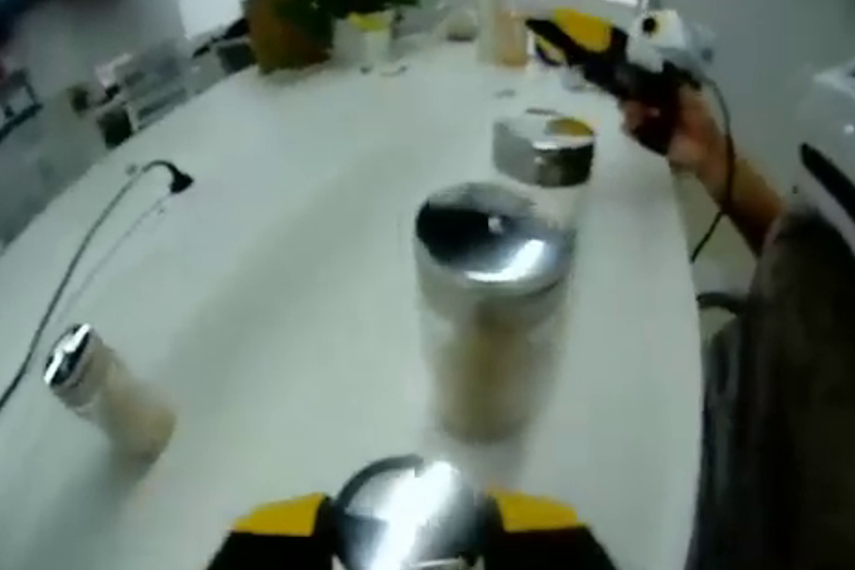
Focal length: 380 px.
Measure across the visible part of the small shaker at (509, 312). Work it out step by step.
Physical size ≈ 4.7 cm
Endpoints: (424, 312), (559, 312)
Size in the image = 559 - 424 = 135 px
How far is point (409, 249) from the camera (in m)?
0.304
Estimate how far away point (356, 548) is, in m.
0.096
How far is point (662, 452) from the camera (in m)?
0.179
